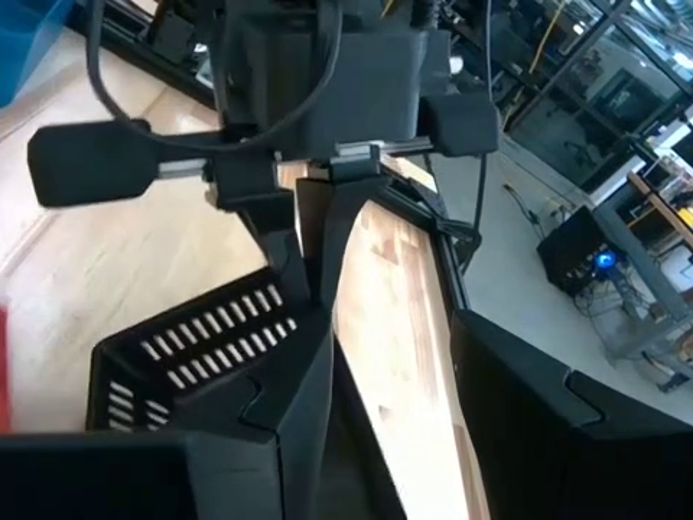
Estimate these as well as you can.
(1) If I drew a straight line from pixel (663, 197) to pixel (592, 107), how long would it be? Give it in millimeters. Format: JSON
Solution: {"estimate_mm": 1335}
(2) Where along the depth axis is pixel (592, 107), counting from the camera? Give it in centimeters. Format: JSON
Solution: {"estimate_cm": 411.5}
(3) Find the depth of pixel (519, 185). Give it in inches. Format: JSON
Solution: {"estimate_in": 174.1}
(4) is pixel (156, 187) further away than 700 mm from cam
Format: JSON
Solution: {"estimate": false}
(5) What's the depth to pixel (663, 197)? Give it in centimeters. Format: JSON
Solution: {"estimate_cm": 315.7}
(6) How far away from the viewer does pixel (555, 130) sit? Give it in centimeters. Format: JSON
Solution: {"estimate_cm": 423.4}
